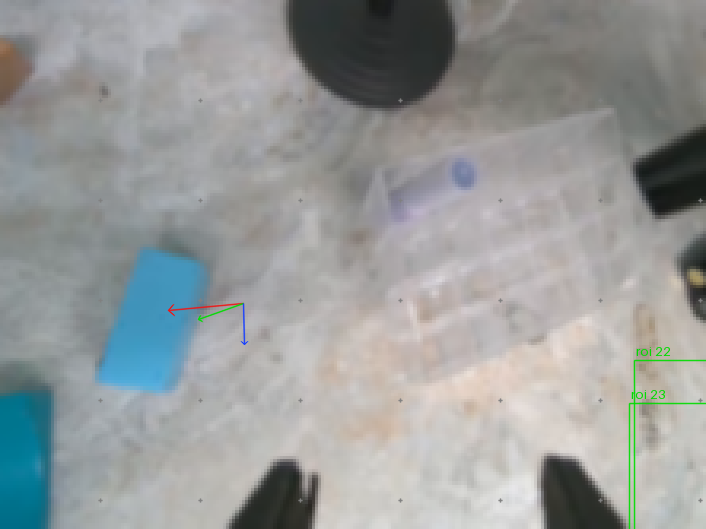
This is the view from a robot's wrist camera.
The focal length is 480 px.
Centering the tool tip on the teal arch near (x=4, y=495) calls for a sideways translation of 18 centimeters to the left.
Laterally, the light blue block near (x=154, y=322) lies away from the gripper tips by 12 centimeters to the left.
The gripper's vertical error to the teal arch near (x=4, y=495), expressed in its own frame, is 10 centimeters down.
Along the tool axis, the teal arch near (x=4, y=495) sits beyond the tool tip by 7 centimeters.
